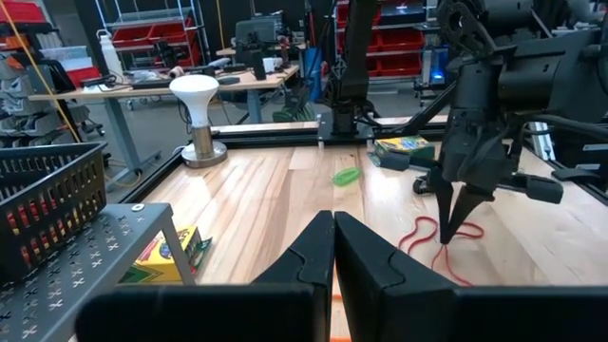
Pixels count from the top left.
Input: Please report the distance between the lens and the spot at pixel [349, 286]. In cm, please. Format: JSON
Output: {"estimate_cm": 8.5}
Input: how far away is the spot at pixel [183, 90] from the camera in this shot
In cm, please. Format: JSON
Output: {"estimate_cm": 57.8}
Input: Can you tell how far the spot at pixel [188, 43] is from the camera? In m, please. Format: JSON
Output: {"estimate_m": 3.707}
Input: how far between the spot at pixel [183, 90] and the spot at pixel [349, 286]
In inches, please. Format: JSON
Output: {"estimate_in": 22.9}
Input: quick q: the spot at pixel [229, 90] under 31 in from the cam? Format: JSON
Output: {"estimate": false}
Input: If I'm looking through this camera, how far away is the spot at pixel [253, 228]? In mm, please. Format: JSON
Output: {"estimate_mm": 446}
